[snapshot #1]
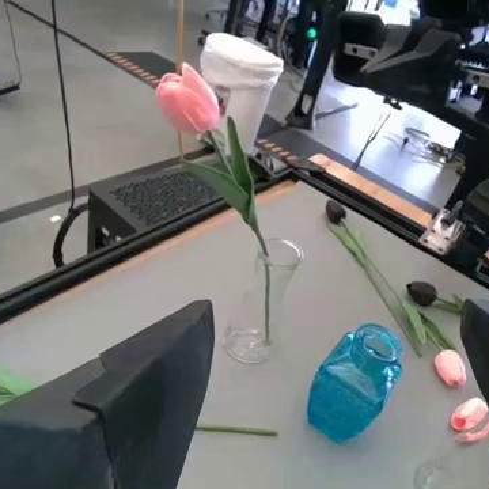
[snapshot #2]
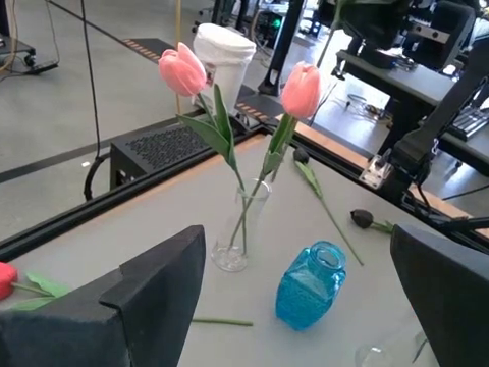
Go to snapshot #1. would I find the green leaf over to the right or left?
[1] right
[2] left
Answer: 2
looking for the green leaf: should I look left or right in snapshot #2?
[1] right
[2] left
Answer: 2
